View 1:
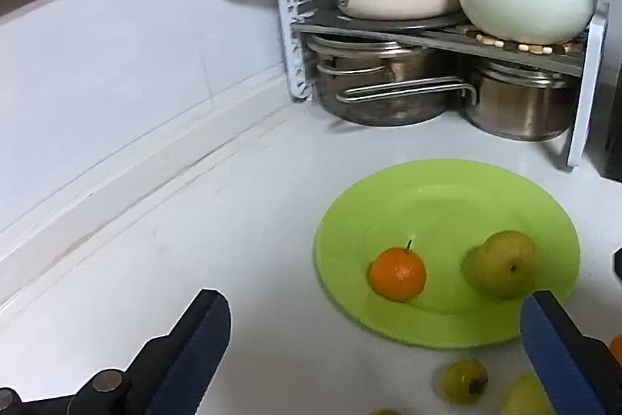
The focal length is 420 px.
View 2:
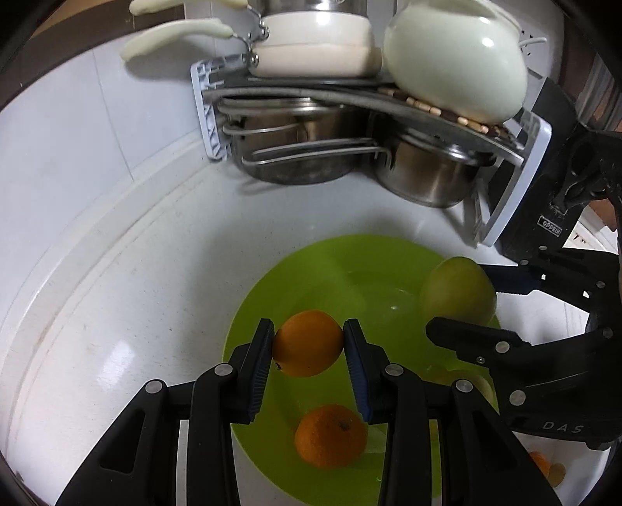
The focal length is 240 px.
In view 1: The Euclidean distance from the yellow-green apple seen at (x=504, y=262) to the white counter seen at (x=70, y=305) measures 38.2 cm.
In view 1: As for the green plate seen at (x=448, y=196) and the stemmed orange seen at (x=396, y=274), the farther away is the green plate.
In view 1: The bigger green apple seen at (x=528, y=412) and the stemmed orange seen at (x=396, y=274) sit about 13.4 cm from each other.
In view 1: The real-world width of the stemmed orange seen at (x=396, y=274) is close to 4.2 cm.
